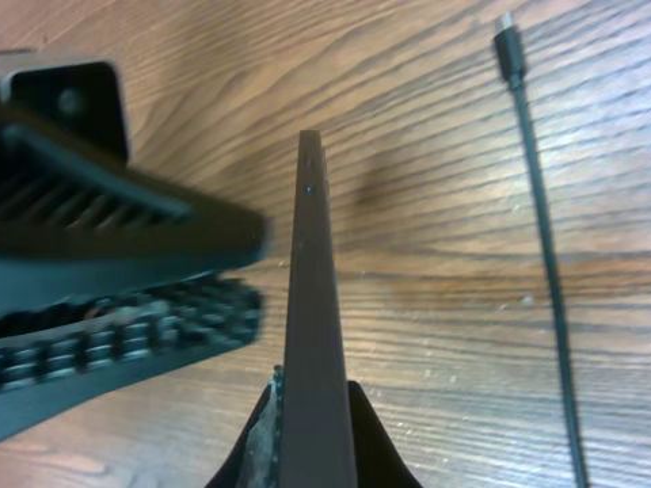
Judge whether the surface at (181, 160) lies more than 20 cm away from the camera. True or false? True.
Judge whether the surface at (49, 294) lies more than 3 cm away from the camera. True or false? True.
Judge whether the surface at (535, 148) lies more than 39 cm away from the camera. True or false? False.
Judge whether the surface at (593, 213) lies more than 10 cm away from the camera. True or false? True.
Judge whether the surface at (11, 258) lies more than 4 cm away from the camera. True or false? True.
